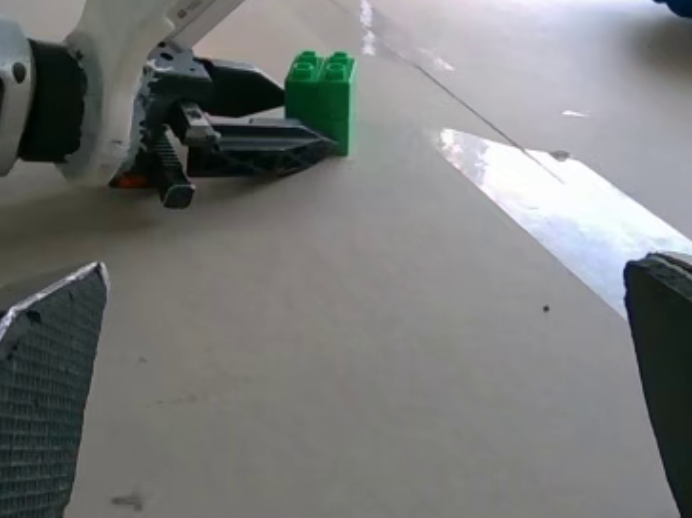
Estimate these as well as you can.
[request] Could you estimate how far the green cube at x=319, y=98 is from the camera (meters)?
[reply] 0.345
[request] Could you estimate how far the point at x=685, y=162 is from the camera (meters)?
[reply] 0.361
[request] Could you estimate how far the point at x=685, y=61 is from the camera (meters)?
[reply] 0.473
[request] Could you estimate how far the point at x=155, y=42 is from the camera (meters)?
[reply] 0.277
[request] Could you estimate how far the point at x=565, y=351 is from the camera (meters)?
[reply] 0.260
[request] Could you estimate how far the point at x=178, y=71 is from the camera (meters)?
[reply] 0.299
[request] Checking: how far is the point at x=277, y=75 from my camera right now (meters)?
[reply] 0.438
